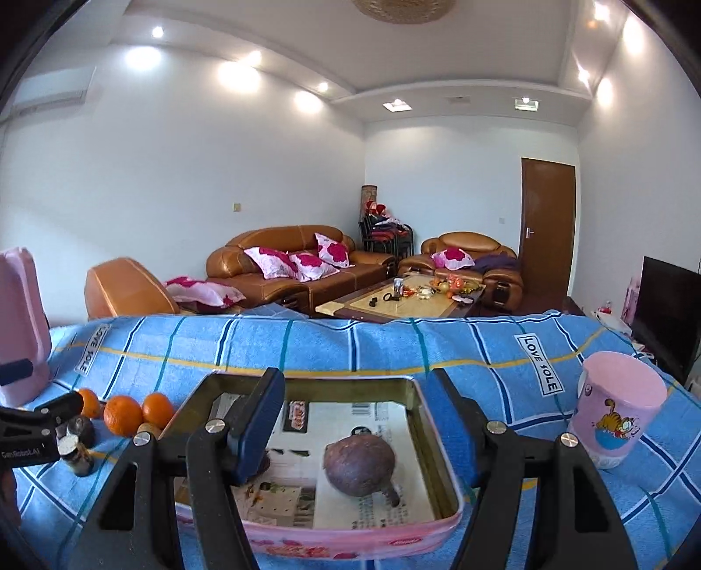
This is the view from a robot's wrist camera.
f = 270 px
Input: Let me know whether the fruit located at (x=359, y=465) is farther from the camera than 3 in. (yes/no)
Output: yes
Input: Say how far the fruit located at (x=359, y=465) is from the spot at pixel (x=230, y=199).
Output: I'd say 274.9 cm.
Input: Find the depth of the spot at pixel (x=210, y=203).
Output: It's roughly 216.2 cm from the lens.
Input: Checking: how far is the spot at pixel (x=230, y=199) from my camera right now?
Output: About 233.9 cm from the camera.
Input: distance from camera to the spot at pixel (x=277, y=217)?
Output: Depth: 290.5 cm.
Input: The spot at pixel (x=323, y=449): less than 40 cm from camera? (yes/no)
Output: yes
